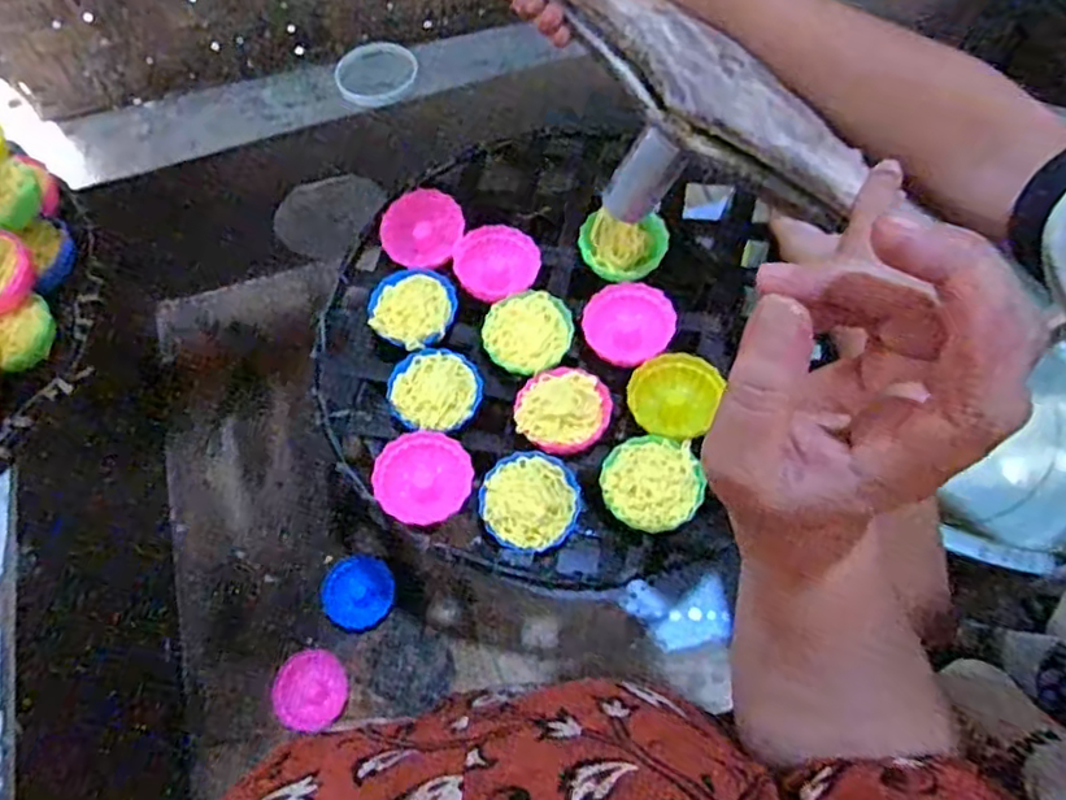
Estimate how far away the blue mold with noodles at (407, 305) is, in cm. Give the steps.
Opposite edges: (367, 307), (457, 307)
Real size ~ 6.6 cm
Size in pixels = 457 - 367 = 90 px
Focal length ~ 770 px
Depth = focal length * real size / size in pixels = 770 * 6.6 / 90 = 56.5 cm
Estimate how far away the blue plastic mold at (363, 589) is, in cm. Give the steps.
Opposite edges: (358, 554), (358, 632)
Real size ~ 6.9 cm
Size in pixels = 632 - 554 = 78 px
Depth = focal length * real size / size in pixels = 770 * 6.9 / 78 = 68.1 cm
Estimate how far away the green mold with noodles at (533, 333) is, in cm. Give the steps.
Opposite edges: (480, 332), (575, 332)
Real size ~ 6.6 cm
Size in pixels = 575 - 480 = 95 px
Depth = focal length * real size / size in pixels = 770 * 6.6 / 95 = 53.5 cm
